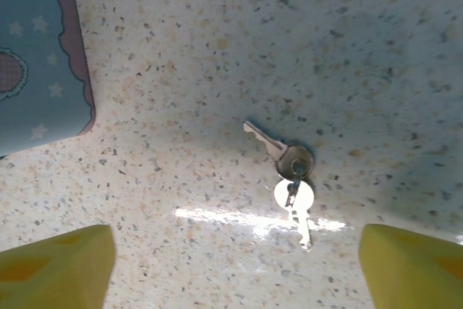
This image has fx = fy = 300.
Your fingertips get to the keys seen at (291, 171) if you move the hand 2.0 centimetres right, 0.8 centimetres up and 2.5 centimetres forward.
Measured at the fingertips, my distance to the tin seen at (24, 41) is 10.4 centimetres.
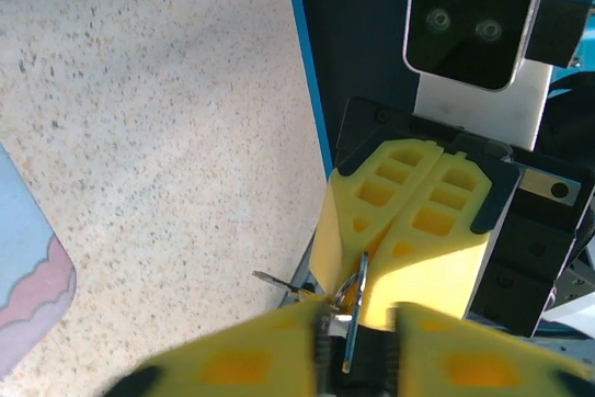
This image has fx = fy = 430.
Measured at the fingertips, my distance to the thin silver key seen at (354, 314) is 0.8 centimetres.
